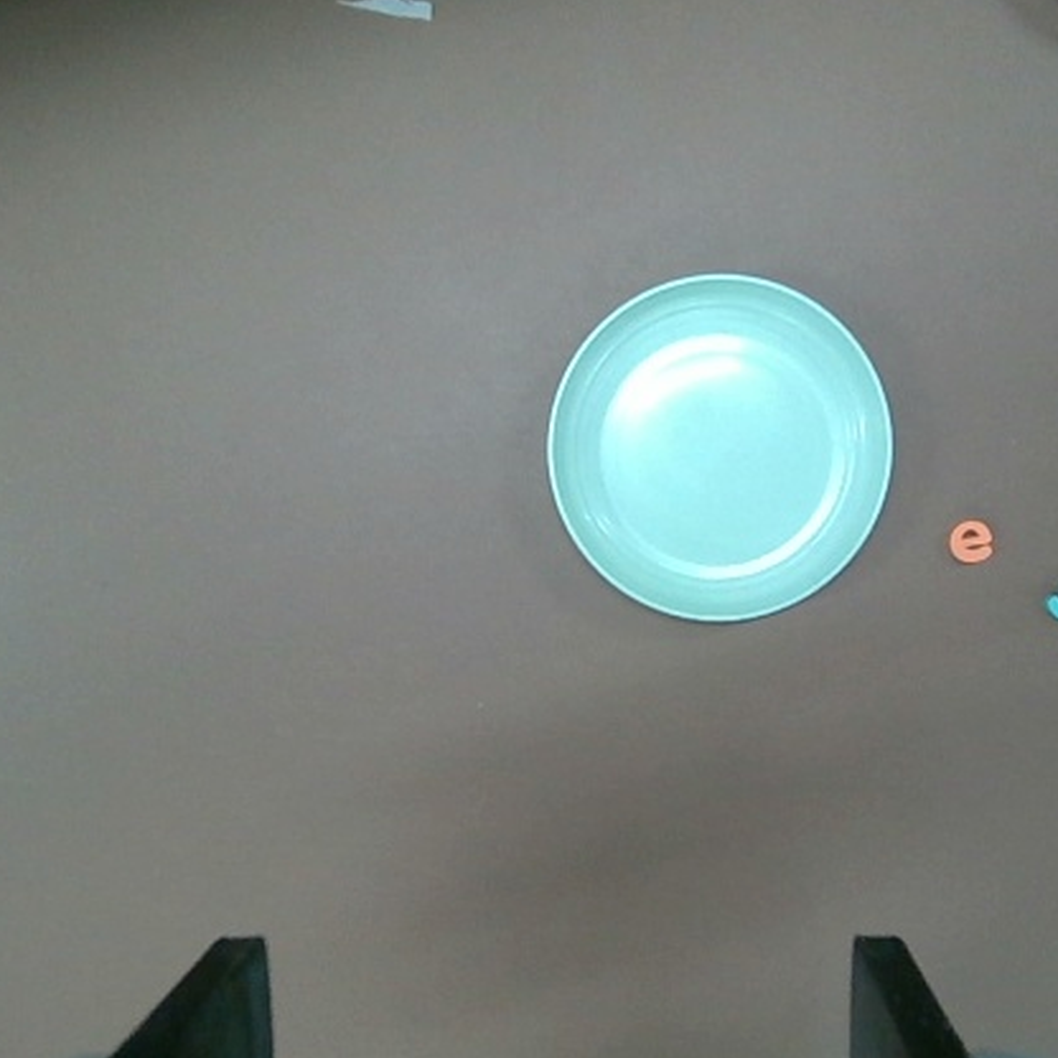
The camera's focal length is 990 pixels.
Looking at the green plate, how wide is it? Give it in mm.
198 millimeters.
I'd like the distance from the camera to the green plate. Give it in mm.
584 millimeters.
